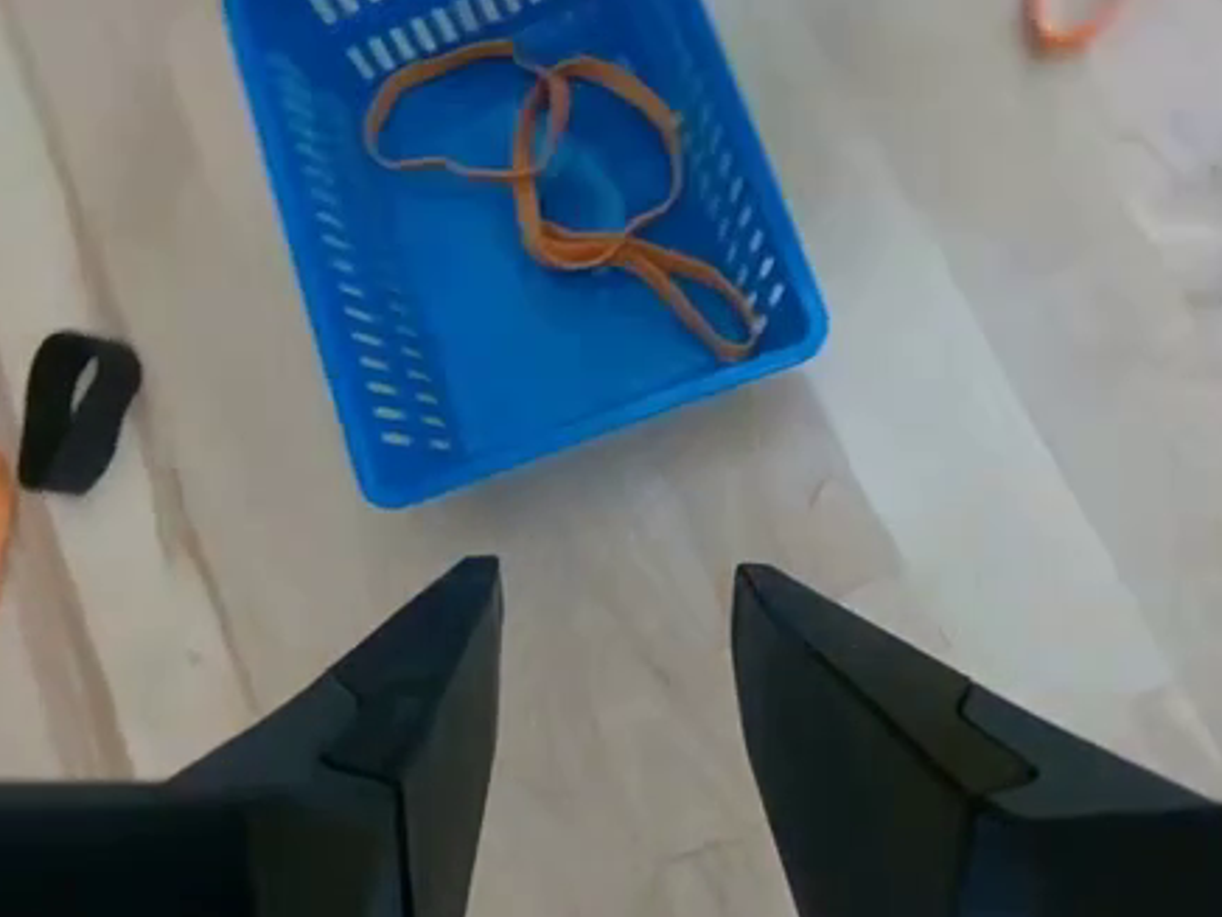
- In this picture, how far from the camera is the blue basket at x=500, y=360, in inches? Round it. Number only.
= 11
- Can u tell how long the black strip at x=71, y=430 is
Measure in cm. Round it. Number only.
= 5
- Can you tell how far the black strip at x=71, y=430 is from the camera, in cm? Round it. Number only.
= 28
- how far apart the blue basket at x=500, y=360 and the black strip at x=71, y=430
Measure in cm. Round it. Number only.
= 14
